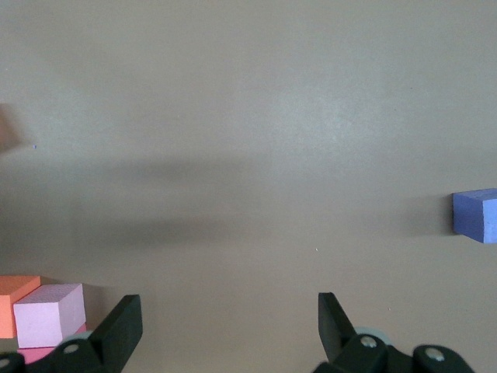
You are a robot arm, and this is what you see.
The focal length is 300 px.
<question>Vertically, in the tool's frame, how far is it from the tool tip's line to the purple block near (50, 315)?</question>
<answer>I'd say 13.6 cm down.</answer>
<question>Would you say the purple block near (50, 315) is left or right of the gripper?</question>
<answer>The answer is left.</answer>
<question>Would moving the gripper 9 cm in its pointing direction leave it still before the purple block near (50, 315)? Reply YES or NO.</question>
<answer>YES</answer>
